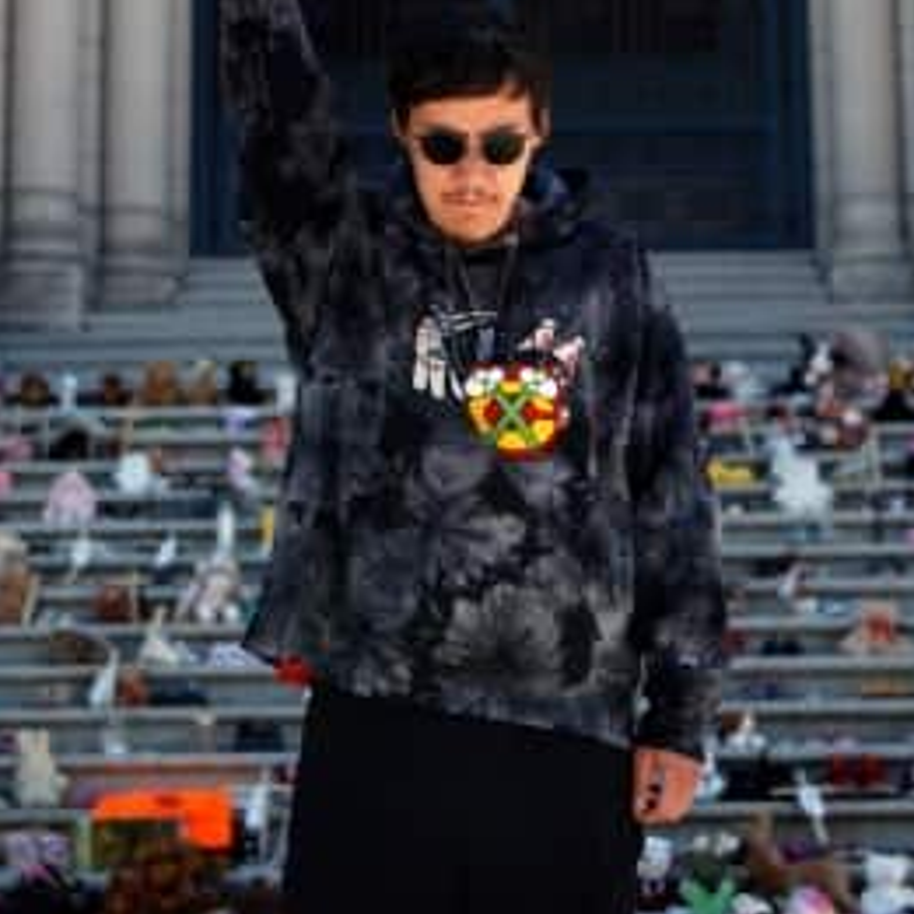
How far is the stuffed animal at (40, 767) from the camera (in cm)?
906.2
